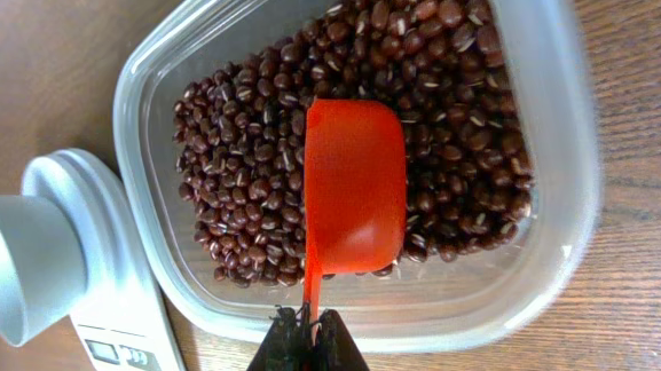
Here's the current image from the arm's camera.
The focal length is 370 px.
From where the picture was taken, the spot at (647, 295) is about 13.1 centimetres away.
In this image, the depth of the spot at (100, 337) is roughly 33.8 centimetres.
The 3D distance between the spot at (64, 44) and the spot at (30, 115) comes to 12.0 centimetres.
